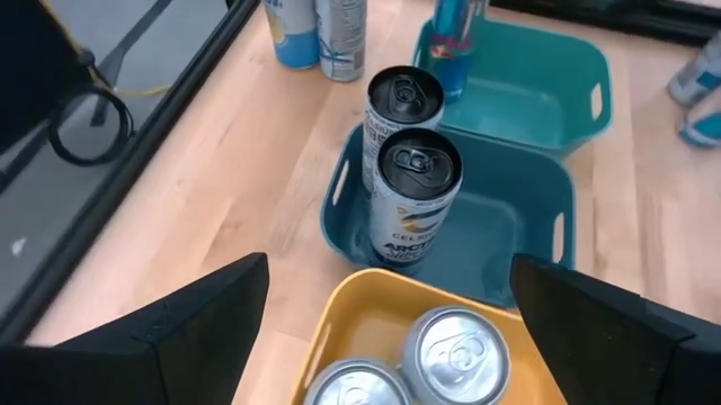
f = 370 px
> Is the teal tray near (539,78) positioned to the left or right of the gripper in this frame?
right
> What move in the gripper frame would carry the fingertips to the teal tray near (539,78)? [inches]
right by 8.1 / up by 2.0 / forward by 15.0
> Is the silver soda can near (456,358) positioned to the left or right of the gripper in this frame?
right
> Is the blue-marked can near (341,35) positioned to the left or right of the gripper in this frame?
left
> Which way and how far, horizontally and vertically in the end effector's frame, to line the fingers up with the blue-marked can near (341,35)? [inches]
left by 1.4 / up by 3.8
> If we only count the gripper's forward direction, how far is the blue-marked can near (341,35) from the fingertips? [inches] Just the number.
13.6
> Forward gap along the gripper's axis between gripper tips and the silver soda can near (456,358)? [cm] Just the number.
7.1
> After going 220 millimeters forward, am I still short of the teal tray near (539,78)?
Yes.
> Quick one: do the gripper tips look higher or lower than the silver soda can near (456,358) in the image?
Higher.
